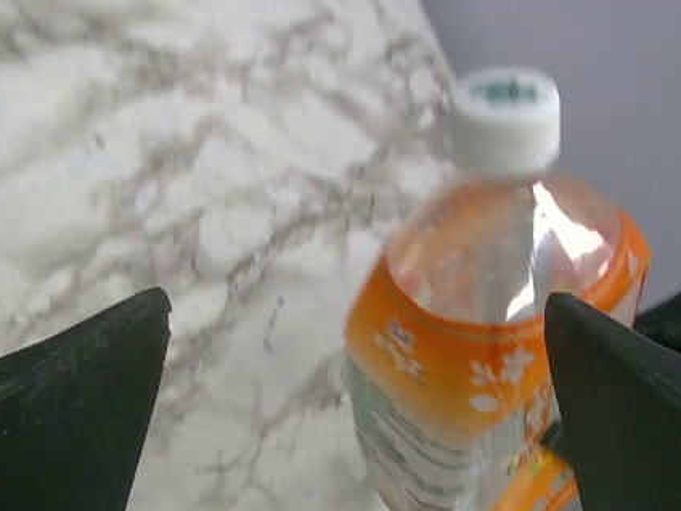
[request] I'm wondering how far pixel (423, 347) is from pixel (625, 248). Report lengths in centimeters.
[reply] The distance is about 7.1cm.
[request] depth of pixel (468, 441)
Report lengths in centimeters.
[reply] Close to 18.6cm.
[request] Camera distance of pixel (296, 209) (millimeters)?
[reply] It's roughly 514mm from the lens.
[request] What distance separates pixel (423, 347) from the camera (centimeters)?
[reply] 18.2cm or so.
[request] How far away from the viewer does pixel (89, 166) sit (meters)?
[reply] Maybe 0.412m.
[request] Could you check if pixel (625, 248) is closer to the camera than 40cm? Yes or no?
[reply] Yes.
